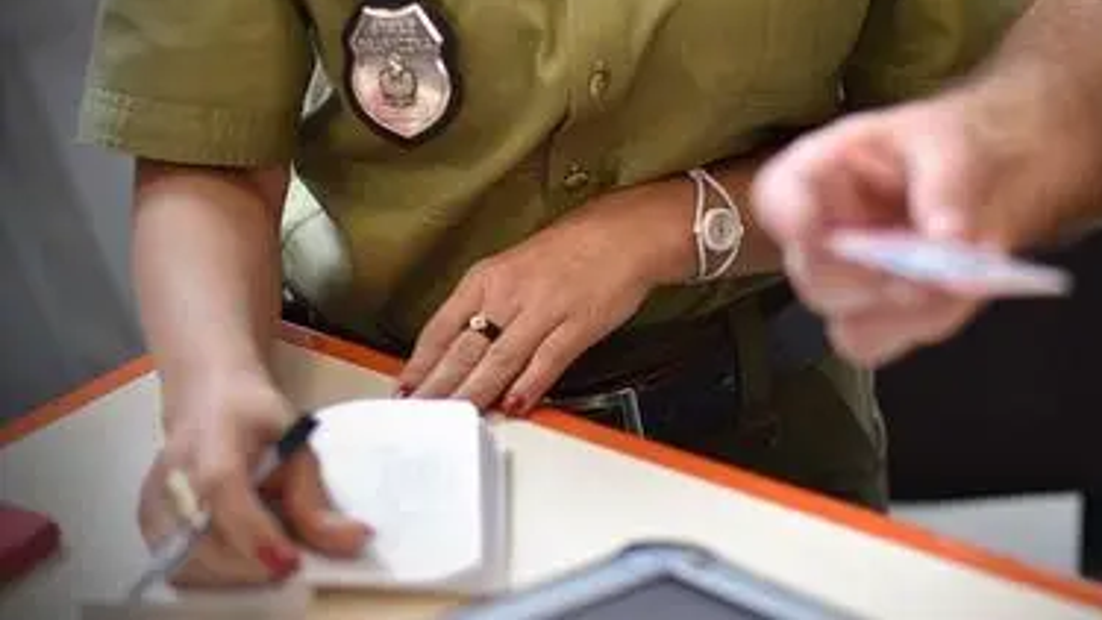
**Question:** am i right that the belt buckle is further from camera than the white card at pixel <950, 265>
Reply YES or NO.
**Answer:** YES

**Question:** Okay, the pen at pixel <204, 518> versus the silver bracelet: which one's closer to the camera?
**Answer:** pen

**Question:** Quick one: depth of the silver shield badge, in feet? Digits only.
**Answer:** 4.7

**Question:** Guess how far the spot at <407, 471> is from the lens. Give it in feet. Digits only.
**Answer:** 4.3

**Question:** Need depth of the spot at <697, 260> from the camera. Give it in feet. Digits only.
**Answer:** 4.9

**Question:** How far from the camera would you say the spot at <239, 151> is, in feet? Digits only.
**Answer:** 4.8

